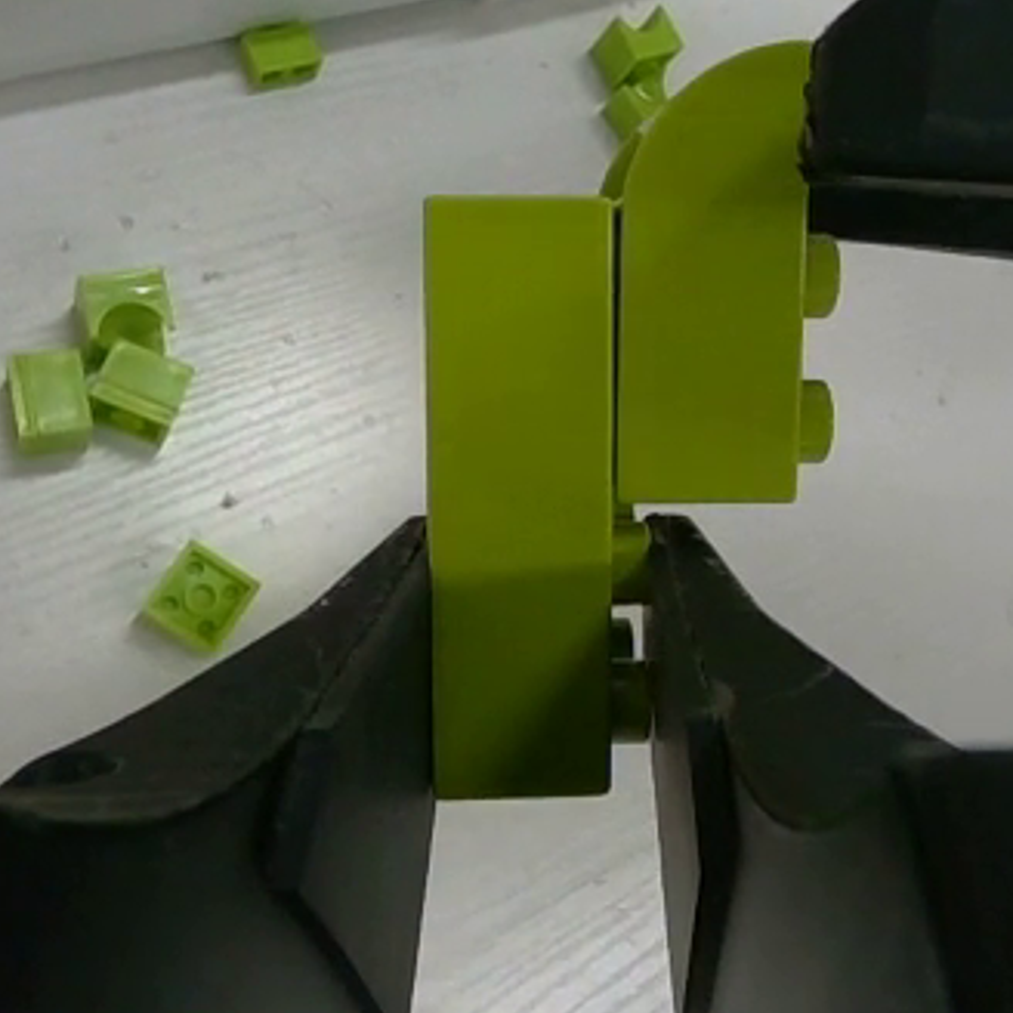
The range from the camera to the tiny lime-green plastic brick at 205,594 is 9 inches.
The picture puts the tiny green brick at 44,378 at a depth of 9 inches.
